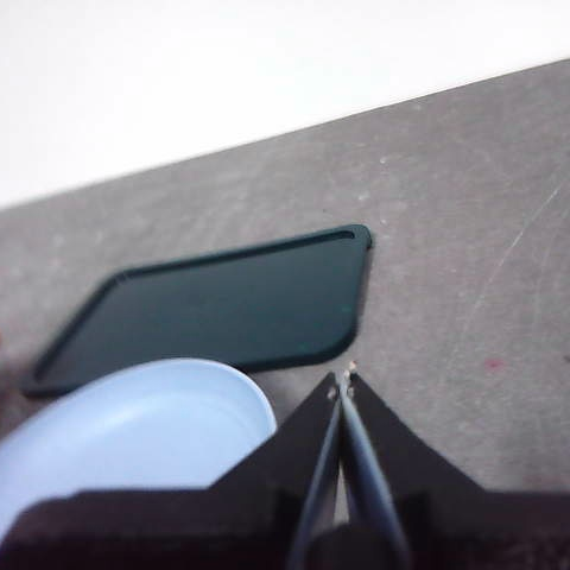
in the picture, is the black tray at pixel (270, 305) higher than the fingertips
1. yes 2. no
1. yes

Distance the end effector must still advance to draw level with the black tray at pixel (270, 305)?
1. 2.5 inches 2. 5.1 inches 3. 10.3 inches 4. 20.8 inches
3. 10.3 inches

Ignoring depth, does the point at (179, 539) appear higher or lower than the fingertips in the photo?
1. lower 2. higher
1. lower

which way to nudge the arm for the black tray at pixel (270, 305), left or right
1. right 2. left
2. left

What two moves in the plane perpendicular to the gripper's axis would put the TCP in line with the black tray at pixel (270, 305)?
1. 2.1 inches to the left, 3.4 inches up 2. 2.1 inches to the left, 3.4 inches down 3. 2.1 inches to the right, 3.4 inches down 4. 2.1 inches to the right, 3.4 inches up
2. 2.1 inches to the left, 3.4 inches down

